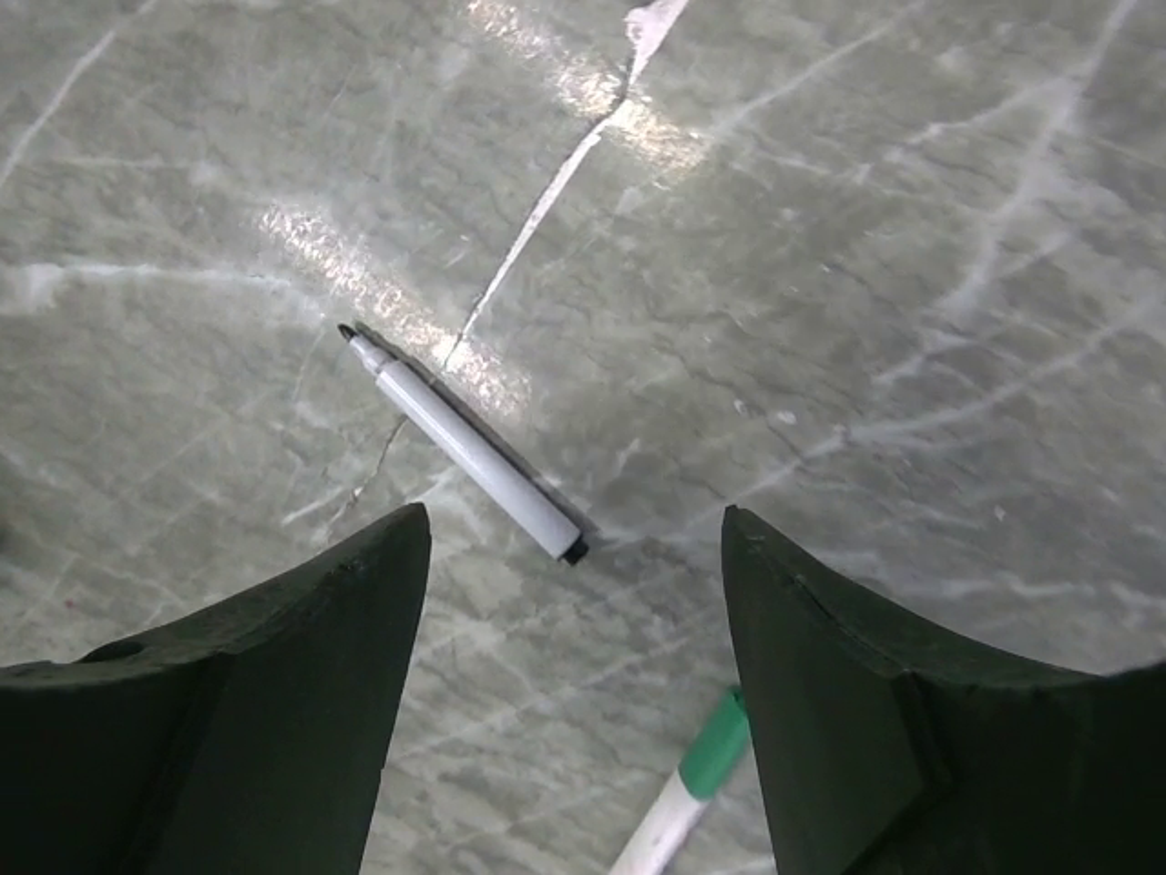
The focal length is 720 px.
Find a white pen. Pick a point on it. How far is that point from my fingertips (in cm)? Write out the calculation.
Where the fingertips would meet: at (570, 523), depth ~ 14.9 cm
White pen: at (398, 381), depth ~ 19.0 cm
Ahead = object depth - fingertip depth = 19.0 - 14.9 = 4.1 cm
Right of the fingertips ~ -4.7 cm
Down from the fingertips ~ -3.2 cm
Total distance = sqrt(ahead**2 + right**2 + down**2) = sqrt(4.1**2 + (-4.7)**2 + (-3.2)**2) = 7.0 cm
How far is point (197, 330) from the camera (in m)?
0.202
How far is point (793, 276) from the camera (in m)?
0.168
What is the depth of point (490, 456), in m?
0.190
